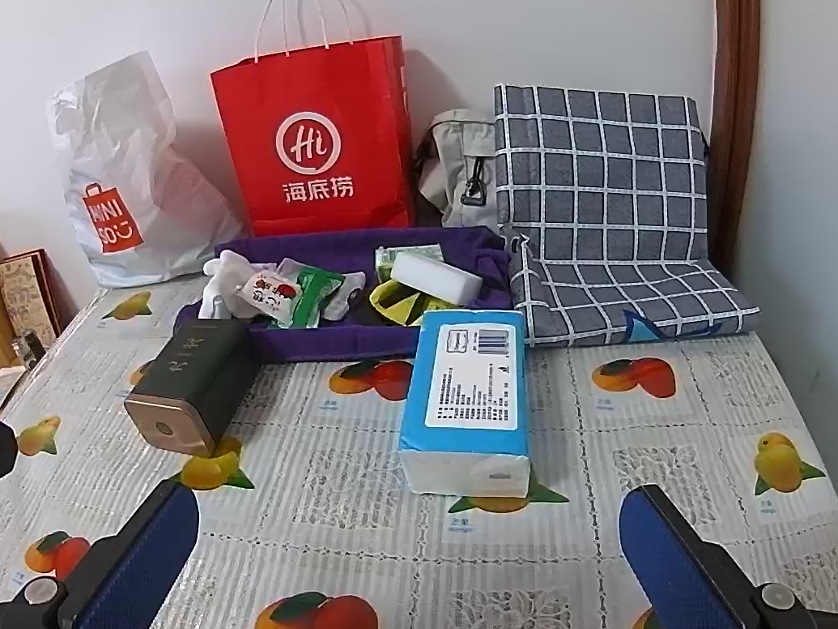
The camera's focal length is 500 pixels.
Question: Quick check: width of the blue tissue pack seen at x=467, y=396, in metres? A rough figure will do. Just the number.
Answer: 0.09

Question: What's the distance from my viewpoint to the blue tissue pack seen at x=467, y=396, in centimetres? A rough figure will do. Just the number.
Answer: 36

